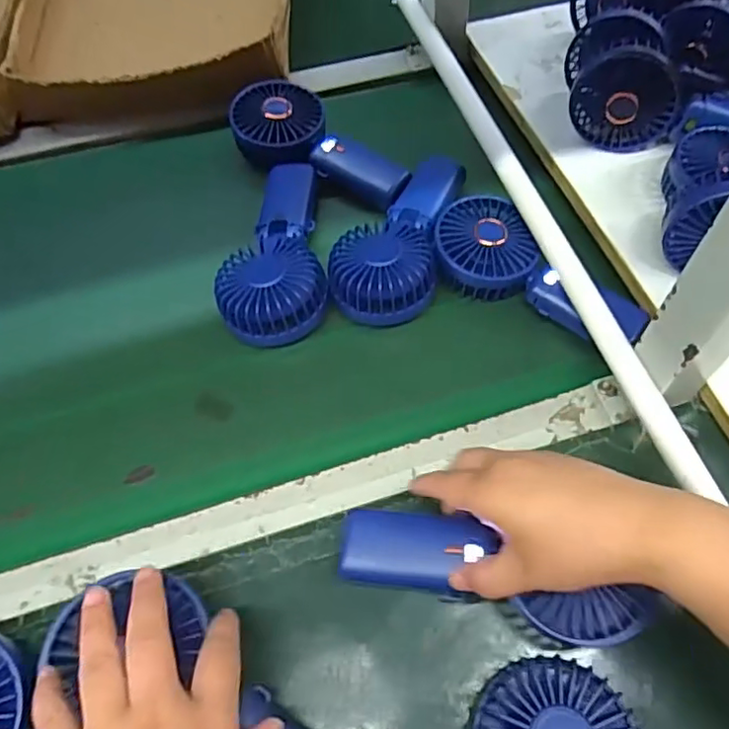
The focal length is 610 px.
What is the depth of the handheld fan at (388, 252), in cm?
51.8
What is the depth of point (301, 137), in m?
0.55
